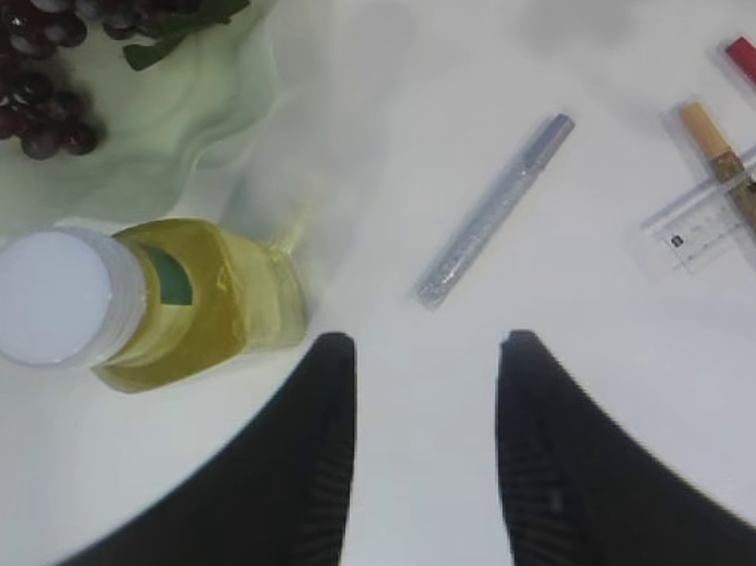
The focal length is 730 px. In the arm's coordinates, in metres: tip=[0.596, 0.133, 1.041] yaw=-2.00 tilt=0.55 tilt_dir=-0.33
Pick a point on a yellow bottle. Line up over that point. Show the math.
Yellow bottle: pixel (159, 297)
Spot straight below the gripper: (448, 339)
Gap right in the picture ≈ -0.087 m
Gap up in the picture ≈ 0.016 m
Picture right, in the arm's axes = (cos(yaw), sin(yaw)) = (cos(-2.00), sin(-2.00)) = (-0.416, -0.909)
Picture up, in the arm's axes = (-sin(yaw), cos(yaw)) = (0.909, -0.416)
Move = gap right · picture right + gap up · picture up = -0.087 · (-0.416, -0.909) + 0.016 · (0.909, -0.416) = (0.051, 0.072) m
Goal = tip + move = (0.596, 0.133) + (0.051, 0.072) = (0.647, 0.205) m
Distance to move = √(0.051² + 0.072²) = 0.088 m
Lined up already (within 0.02 m)? 0.088 ≥ 0.02, so no
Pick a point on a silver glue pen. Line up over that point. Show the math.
Silver glue pen: pixel (492, 211)
Spot straight below the gripper: (448, 339)
Gap right in the picture ≈ 0.024 m
Gap up in the picture ≈ 0.068 m
Picture right, in the arm's axes = (cos(yaw), sin(yaw)) = (cos(-2.00), sin(-2.00)) = (-0.416, -0.909)
Picture up, in the arm's axes = (-sin(yaw), cos(yaw)) = (0.909, -0.416)
Move = gap right · picture right + gap up · picture up = 0.024 · (-0.416, -0.909) + 0.068 · (0.909, -0.416) = (0.052, -0.050) m
Goal = tip + move = (0.596, 0.133) + (0.052, -0.050) = (0.648, 0.083) m
Distance to move = √(0.052² + (-0.050)²) = 0.072 m
Lined up already (within 0.02 m)? 0.072 ≥ 0.02, so no
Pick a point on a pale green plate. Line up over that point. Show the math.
Pale green plate: pixel (218, 82)
Spot straight below the gripper: (448, 339)
Gap right in the picture ≈ -0.132 m
Gap up in the picture ≈ 0.143 m
Picture right, in the arm's axes = (cos(yaw), sin(yaw)) = (cos(-2.00), sin(-2.00)) = (-0.416, -0.909)
Picture up, in the arm's axes = (-sin(yaw), cos(yaw)) = (0.909, -0.416)
Move = gap right · picture right + gap up · picture up = -0.132 · (-0.416, -0.909) + 0.143 · (0.909, -0.416) = (0.185, 0.061) m
Goal = tip + move = (0.596, 0.133) + (0.185, 0.061) = (0.781, 0.194) m
Distance to move = √(0.185² + 0.061²) = 0.195 m
Lined up already (within 0.02 m)? 0.195 ≥ 0.02, so no
